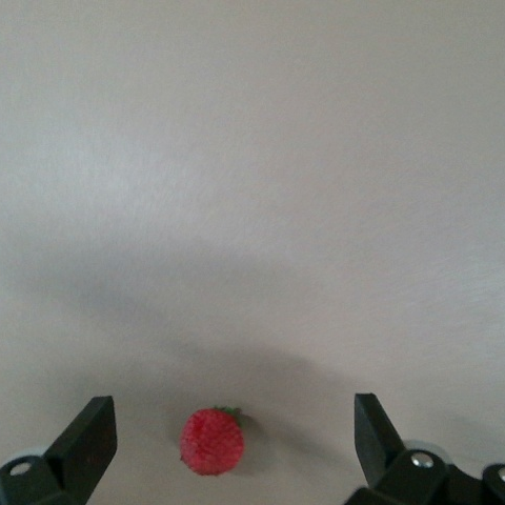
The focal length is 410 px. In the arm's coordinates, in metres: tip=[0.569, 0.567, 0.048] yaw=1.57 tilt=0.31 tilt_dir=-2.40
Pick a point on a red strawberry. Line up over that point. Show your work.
Red strawberry: pixel (211, 439)
Spot straight below the gripper: (259, 380)
Error right in the picture ≈ -0.017 m
Error up in the picture ≈ -0.022 m
Picture right, in the arm's axes = (cos(yaw), sin(yaw)) = (cos(1.57), sin(1.57)) = (0.001, 1.000)
Picture up, in the arm's axes = (-sin(yaw), cos(yaw)) = (-1.000, 0.001)
Move = error right * picture right + error up * picture up = -0.017 * (0.001, 1.000) + (-0.022) * (-1.000, 0.001) = (0.022, -0.017) m
Goal = tip + move = (0.569, 0.567) + (0.022, -0.017) = (0.591, 0.550) m
Distance to move = sqrt(0.022^2 + (-0.017)^2) = 0.028 m
Lined up before moving (within 0.02 m)? 0.028 >= 0.02, so no
